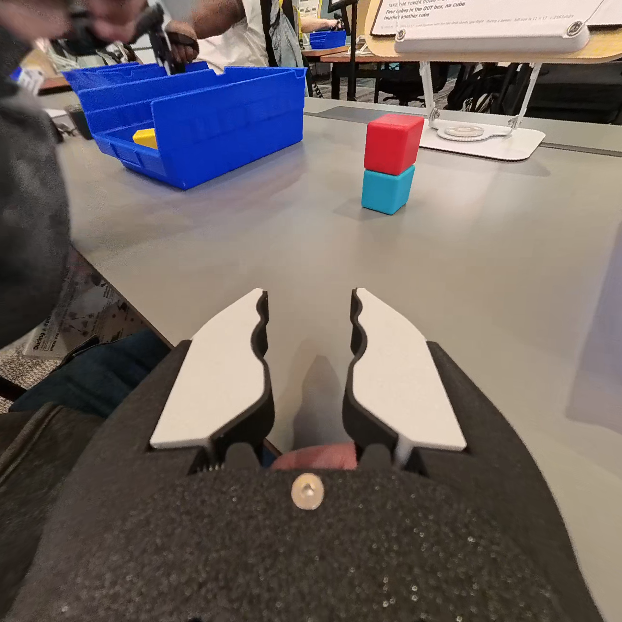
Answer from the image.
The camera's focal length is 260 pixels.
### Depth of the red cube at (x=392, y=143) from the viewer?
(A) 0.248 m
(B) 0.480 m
(A)

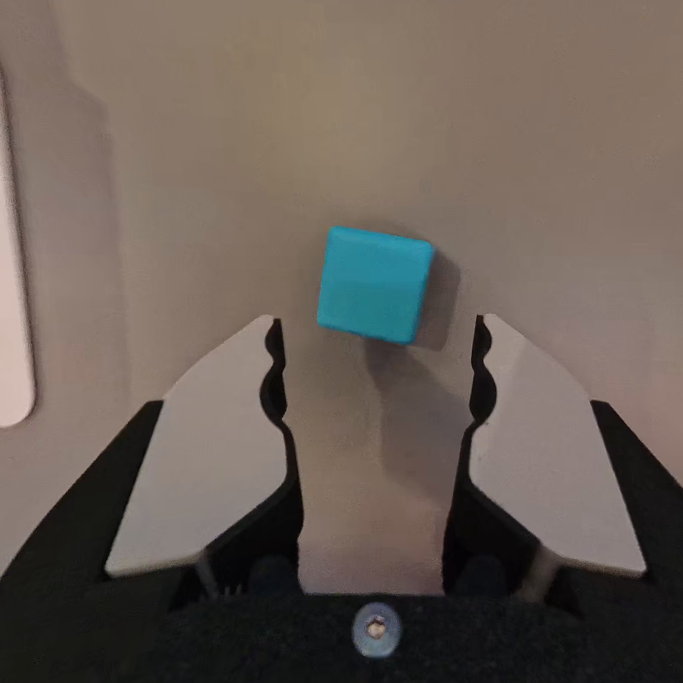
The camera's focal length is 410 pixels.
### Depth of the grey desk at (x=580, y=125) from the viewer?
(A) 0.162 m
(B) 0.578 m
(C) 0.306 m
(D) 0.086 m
(A)

